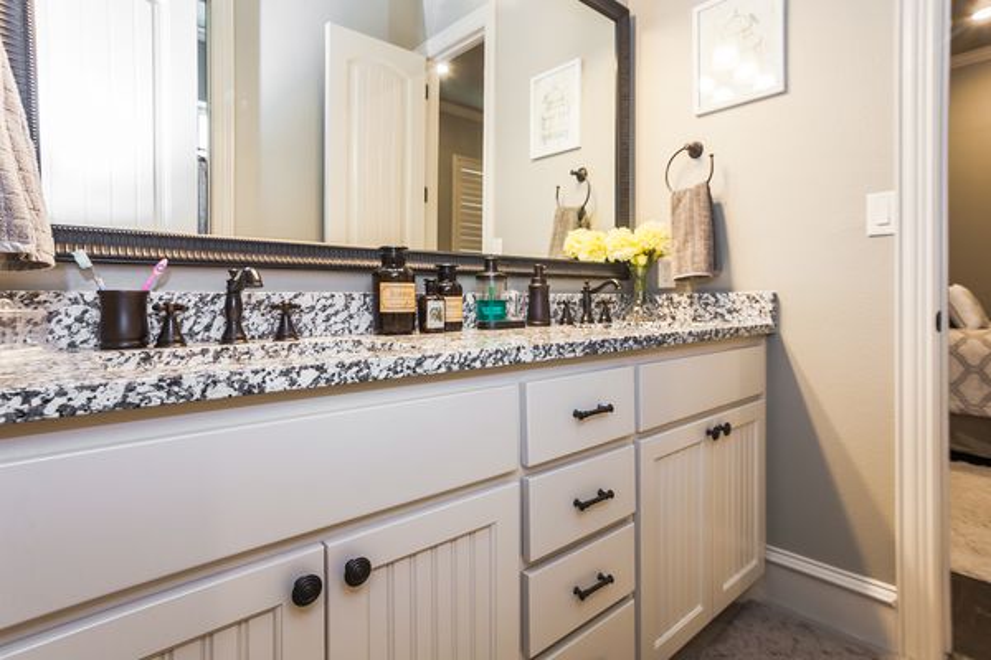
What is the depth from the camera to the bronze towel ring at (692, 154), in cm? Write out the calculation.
Edges: (667, 190), (714, 153)
True size across the view ≈ 19.4 cm
Apparent size = √((714 − 667)² + (190 − 153)²) = 60 px
Focal length ≈ 530 px
Distance from the camera = focal length × true size / apparent size = 530 × 19.4 / 60 = 171.4 cm
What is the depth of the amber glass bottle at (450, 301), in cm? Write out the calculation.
Edges: (445, 264), (457, 331)
True size across the view ≈ 16.9 cm
Apparent size = √((457 − 445)² + (331 − 264)²) = 68 px
Distance from the camera = focal length × true size / apparent size = 530 × 16.9 / 68 = 131.7 cm
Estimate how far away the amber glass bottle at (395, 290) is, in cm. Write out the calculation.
Edges: (393, 246), (395, 335)
True size across the view ≈ 19.9 cm
Apparent size = √((395 − 393)² + (335 − 246)²) = 89 px
Distance from the camera = focal length × true size / apparent size = 530 × 19.9 / 89 = 118.5 cm
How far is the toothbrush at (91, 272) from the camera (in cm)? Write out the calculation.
Edges: (76, 249), (100, 290)
True size across the view ≈ 8.1 cm
Apparent size = √((100 − 76)² + (290 − 249)²) = 48 px
Distance from the camera = focal length × true size / apparent size = 530 × 8.1 / 48 = 89.4 cm
